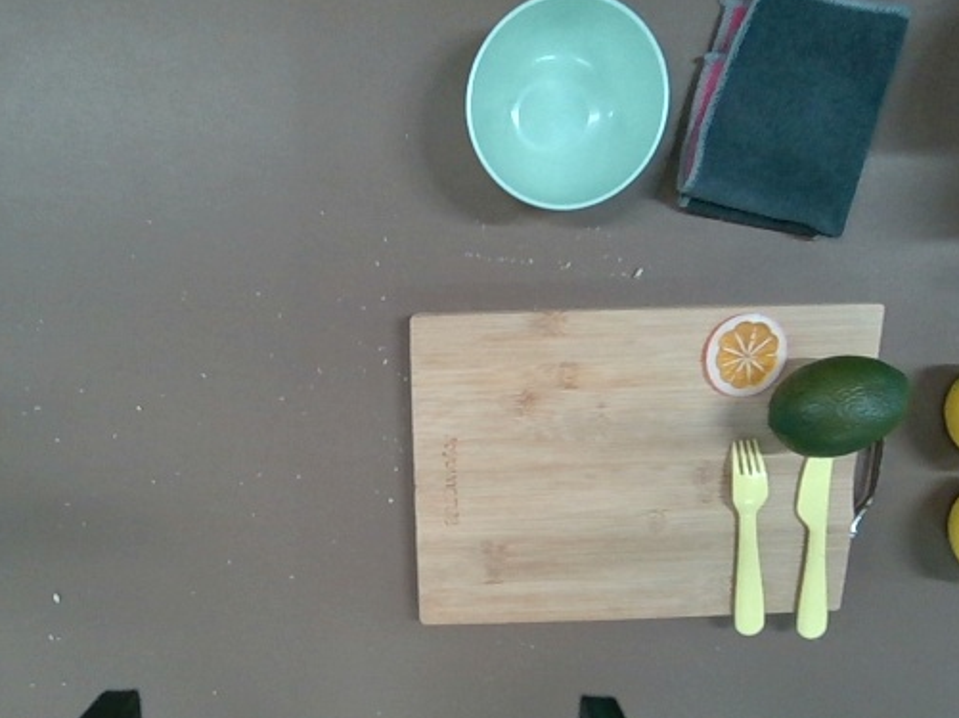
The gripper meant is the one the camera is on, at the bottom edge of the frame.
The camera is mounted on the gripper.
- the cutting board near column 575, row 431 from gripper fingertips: 0.393 metres
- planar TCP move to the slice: right: 0.242 metres and up: 0.084 metres
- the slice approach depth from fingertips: 0.355 metres
